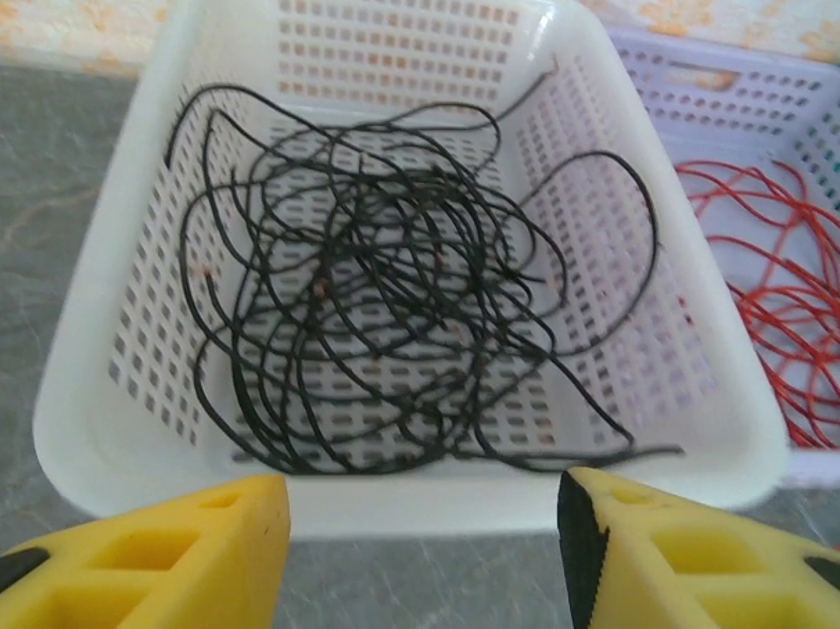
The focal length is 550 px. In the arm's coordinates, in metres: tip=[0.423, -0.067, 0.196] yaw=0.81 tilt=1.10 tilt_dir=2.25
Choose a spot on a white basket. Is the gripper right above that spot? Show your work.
White basket: pixel (100, 311)
Where the gripper would land: (329, 615)
Offset right in the picture ≈ -0.094 m
Offset up in the picture ≈ 0.079 m
Picture right, in the arm's axes = (cos(yaw), sin(yaw)) = (cos(0.81), sin(0.81)) = (0.689, 0.724)
Picture up, in the arm's axes = (-sin(yaw), cos(yaw)) = (-0.724, 0.689)
Move = offset right × picture right + offset up × picture up = -0.094 × (0.689, 0.724) + 0.079 × (-0.724, 0.689) = (-0.122, -0.014) m
Goal = tip + move = (0.423, -0.067) + (-0.122, -0.014) = (0.301, -0.081) m
Distance to move = √((-0.122)² + (-0.014)²) = 0.123 m
Lined up (within 0.02 m)? 0.123 ≥ 0.02, so no
